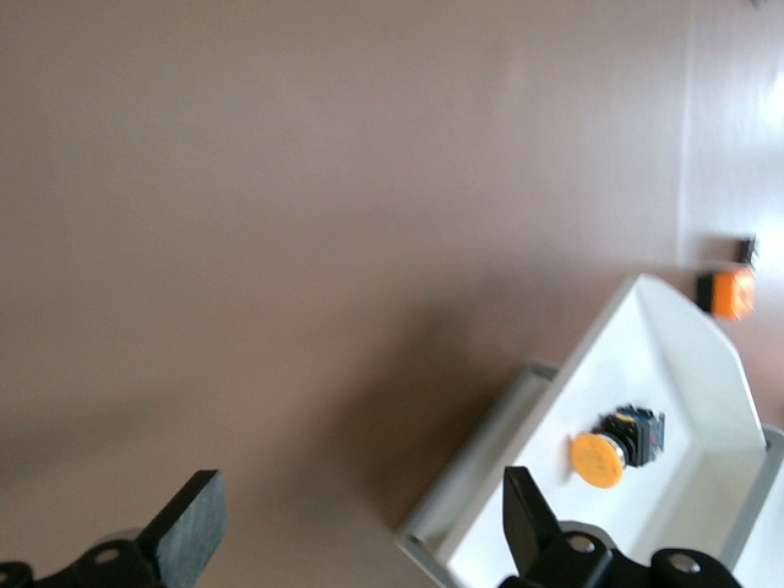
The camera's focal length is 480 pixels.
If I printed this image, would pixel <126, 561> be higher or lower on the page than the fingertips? lower
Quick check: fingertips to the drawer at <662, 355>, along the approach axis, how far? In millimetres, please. ~319 mm
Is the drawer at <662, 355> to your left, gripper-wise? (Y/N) N
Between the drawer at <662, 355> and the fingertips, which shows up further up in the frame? the drawer at <662, 355>
